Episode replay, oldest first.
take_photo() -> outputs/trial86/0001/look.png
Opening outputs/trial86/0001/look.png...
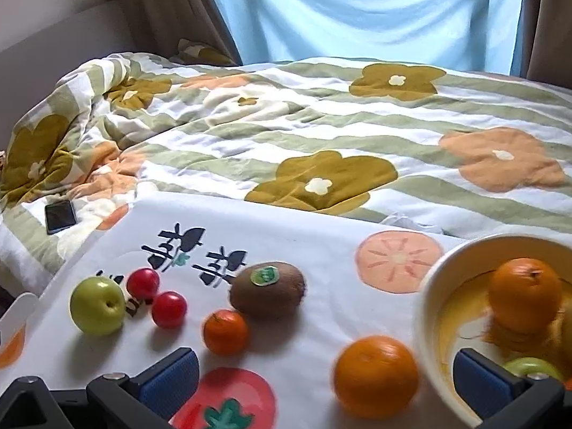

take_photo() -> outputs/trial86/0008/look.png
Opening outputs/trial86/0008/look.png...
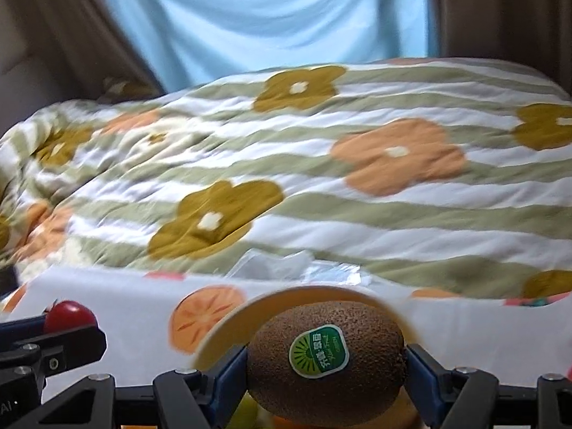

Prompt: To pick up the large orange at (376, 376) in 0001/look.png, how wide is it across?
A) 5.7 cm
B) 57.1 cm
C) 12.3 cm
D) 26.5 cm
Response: A) 5.7 cm

